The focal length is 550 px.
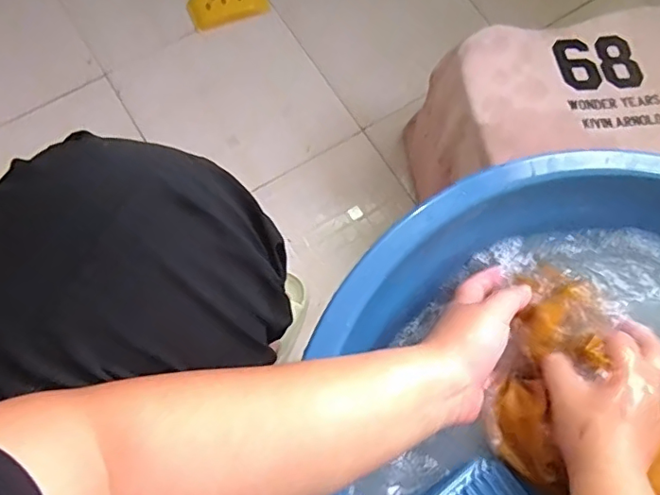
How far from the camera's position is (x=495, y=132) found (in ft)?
2.038

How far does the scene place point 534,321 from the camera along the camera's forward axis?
0.426m

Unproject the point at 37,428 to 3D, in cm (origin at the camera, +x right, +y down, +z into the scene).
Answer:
(-12.9, 8.0, 24.5)

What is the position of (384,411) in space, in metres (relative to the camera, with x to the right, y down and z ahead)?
(0.031, 0.094, 0.313)

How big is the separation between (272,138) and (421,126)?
23.7cm

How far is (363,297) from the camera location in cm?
38.3

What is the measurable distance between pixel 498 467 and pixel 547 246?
18.4 cm

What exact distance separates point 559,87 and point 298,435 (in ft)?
1.834

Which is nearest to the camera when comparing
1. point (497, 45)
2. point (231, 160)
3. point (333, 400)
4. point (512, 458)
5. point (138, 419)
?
point (138, 419)

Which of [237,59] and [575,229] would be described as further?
[237,59]

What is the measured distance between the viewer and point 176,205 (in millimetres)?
296

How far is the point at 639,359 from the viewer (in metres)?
0.381

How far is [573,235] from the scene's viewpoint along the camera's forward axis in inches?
18.36

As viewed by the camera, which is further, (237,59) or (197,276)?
(237,59)

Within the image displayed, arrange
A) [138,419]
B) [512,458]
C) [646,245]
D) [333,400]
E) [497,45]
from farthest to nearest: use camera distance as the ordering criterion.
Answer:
[497,45], [646,245], [512,458], [333,400], [138,419]

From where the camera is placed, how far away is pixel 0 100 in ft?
3.793

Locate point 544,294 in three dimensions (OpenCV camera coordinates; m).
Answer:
(0.175, 0.038, 0.447)

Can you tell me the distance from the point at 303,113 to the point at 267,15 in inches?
7.48

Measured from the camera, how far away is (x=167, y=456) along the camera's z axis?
261mm

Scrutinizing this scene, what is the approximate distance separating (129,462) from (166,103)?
28.90 inches

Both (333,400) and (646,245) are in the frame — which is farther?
(646,245)

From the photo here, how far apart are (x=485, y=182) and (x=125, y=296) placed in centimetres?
25.9

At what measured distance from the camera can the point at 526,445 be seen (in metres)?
0.388
